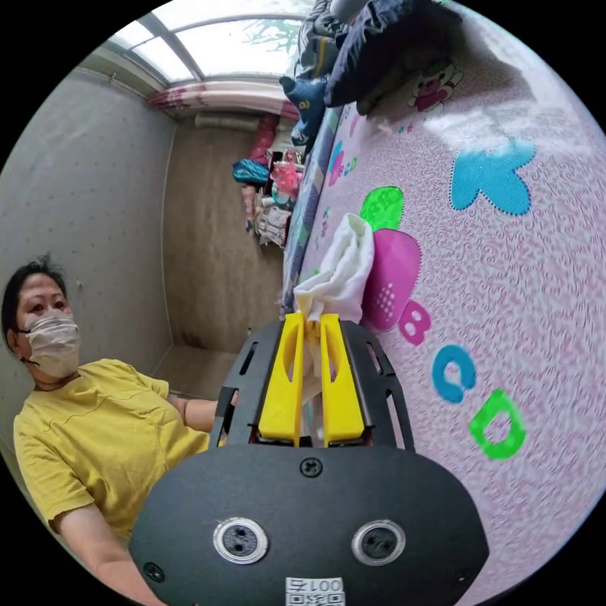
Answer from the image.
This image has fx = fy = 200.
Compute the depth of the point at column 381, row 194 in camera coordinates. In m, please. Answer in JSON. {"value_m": 0.282}
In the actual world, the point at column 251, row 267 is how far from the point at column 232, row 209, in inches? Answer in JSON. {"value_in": 42.4}
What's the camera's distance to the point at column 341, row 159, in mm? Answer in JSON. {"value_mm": 554}
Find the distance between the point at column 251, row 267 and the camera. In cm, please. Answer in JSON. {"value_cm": 346.6}
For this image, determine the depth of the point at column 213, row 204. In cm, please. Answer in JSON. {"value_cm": 293.2}
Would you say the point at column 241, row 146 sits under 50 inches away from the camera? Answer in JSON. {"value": false}
